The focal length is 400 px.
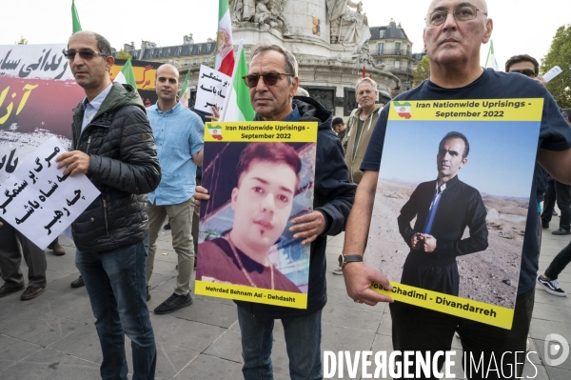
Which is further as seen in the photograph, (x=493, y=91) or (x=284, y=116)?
(x=284, y=116)

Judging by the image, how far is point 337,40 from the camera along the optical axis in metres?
19.5

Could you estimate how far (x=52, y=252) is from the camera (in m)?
5.49

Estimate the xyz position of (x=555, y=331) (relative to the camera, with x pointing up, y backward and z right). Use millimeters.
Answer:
(-1234, -3439, 2349)

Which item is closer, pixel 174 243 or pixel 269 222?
pixel 269 222

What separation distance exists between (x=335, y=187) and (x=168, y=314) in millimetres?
2525

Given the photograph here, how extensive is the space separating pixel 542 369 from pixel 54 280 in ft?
15.7

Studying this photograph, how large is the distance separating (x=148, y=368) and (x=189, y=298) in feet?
5.11

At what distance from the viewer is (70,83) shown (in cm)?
320

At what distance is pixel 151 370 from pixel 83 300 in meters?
1.99

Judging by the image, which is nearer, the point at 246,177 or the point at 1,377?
the point at 246,177

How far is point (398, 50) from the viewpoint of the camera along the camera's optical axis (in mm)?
73688

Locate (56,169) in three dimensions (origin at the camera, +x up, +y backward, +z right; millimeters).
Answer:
(107, -2014, -1167)

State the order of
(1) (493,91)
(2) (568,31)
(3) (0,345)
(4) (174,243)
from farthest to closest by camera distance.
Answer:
(2) (568,31) → (4) (174,243) → (3) (0,345) → (1) (493,91)

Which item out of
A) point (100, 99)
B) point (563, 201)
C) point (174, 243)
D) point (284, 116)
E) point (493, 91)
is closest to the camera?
point (493, 91)

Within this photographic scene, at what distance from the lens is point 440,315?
1628 millimetres

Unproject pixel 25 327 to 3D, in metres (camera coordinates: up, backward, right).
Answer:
(-1.17, -3.38, -2.22)

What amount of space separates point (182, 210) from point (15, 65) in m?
1.86

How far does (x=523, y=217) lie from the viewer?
129 cm

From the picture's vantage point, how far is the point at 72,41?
7.30 feet

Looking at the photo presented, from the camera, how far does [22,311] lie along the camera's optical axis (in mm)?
3691

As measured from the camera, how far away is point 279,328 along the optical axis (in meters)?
3.40

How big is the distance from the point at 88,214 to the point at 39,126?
130cm
